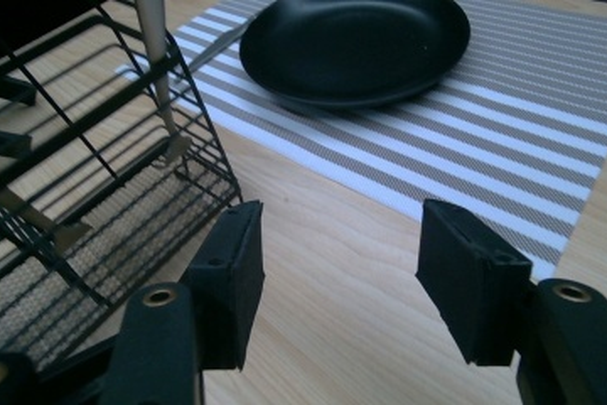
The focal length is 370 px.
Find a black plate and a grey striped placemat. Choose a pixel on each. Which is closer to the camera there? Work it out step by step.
Black plate: at (339, 54), depth ~ 35.2 cm
Grey striped placemat: at (494, 145), depth ~ 27.4 cm
Depths: 27.4 < 35.2
Answer: grey striped placemat
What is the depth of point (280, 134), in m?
0.309
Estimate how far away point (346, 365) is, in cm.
19.9
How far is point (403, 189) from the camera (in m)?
0.261
